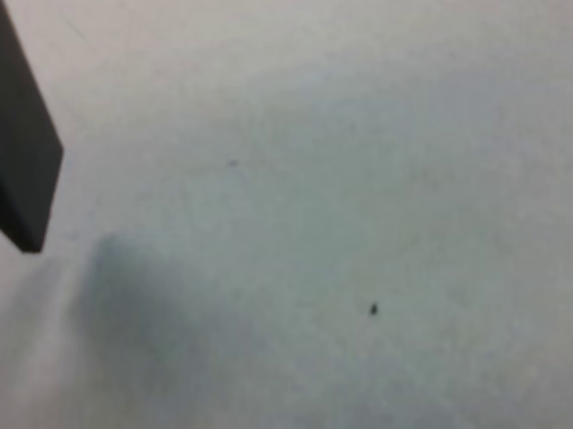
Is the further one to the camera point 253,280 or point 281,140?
point 281,140

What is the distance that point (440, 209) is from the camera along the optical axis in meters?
0.136

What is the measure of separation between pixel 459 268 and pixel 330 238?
21mm

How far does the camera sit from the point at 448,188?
13.9cm

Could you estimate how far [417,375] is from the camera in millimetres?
111

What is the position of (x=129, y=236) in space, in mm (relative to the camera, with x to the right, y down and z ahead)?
(-25, 3, 132)

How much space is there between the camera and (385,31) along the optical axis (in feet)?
0.585

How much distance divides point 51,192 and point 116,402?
3.2cm

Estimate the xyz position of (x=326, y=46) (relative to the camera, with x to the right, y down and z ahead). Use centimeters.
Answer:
(0.8, -3.5, 17.4)

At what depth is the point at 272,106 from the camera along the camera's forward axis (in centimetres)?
15.8

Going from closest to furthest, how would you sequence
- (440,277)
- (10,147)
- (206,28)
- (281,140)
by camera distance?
(10,147), (440,277), (281,140), (206,28)

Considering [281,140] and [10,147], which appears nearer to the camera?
[10,147]

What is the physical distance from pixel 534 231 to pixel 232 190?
5.0cm

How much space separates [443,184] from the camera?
140mm

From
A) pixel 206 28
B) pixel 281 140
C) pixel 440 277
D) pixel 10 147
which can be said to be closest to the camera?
pixel 10 147

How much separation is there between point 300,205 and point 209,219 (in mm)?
15

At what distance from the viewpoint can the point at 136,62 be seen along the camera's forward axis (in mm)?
170

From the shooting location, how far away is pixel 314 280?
0.124 metres

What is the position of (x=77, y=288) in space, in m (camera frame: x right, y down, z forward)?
(-0.031, 0.011, 0.124)

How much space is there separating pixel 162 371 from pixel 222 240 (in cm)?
2.7

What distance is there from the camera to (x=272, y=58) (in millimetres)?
171

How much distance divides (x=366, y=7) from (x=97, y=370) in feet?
0.356

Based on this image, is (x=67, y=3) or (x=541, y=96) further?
(x=67, y=3)
